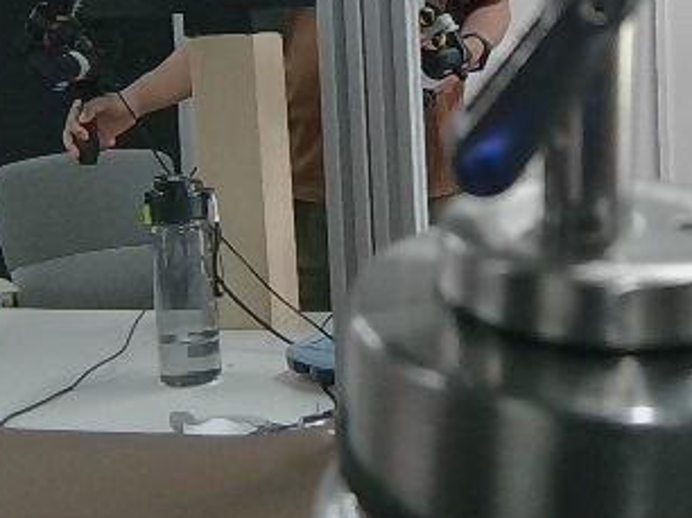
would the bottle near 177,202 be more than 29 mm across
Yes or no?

Yes.

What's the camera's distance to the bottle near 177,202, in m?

It's 1.175 m away.

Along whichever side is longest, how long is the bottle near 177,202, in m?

0.237 m end to end.

